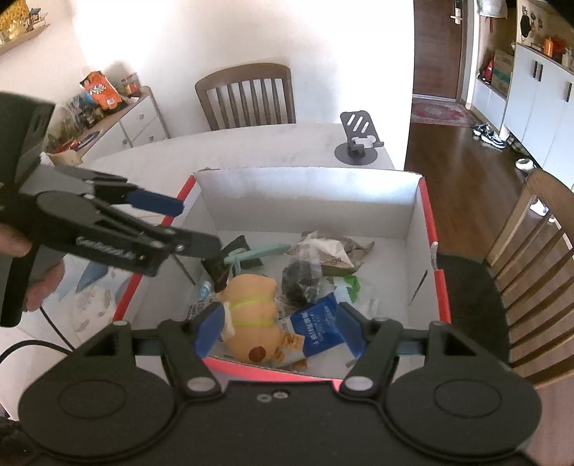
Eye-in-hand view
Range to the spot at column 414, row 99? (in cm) 222.6cm.
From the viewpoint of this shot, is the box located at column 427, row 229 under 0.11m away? Nope.
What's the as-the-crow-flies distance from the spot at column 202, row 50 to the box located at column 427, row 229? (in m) 1.247m.
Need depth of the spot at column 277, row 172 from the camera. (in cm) 30.2cm.
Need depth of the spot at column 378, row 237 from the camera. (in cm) 34.1cm.
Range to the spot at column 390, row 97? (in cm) 104.4cm.
